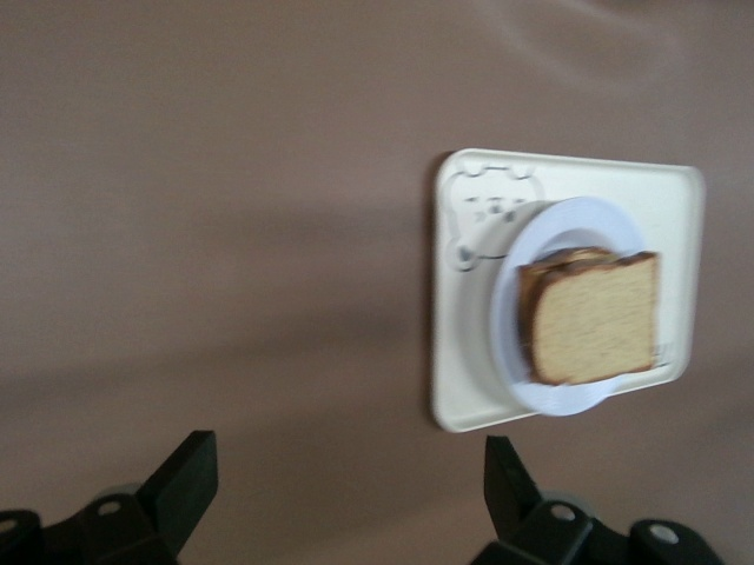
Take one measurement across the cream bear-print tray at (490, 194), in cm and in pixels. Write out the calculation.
Real size ≈ 26.5 cm
Opposite edges: (565, 413), (570, 158)
Size in pixels = √((570 − 565)² + (413 − 158)²) = 255 px
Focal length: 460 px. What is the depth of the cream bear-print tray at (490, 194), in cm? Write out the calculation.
Depth = focal length × real size / size in pixels = 460 × 26.5 / 255 = 47.8 cm
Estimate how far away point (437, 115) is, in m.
0.40
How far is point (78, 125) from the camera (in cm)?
29.2
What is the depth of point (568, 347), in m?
0.41
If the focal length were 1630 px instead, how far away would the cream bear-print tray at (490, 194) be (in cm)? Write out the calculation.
Depth = focal length × real size / size in pixels = 1630 × 26.5 / 255 = 169.4 cm
